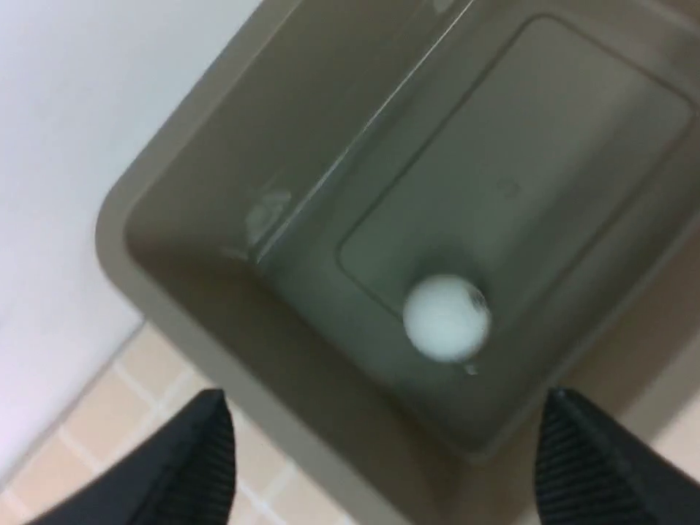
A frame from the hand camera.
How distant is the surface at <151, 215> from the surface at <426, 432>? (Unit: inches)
approx 6.4 in
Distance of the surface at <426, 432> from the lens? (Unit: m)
0.318 m, roughly.
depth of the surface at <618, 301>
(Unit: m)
Depth: 0.312 m.
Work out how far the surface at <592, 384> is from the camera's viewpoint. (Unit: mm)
Around 275 mm.
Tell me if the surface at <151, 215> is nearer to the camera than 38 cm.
Yes
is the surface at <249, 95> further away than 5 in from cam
Yes
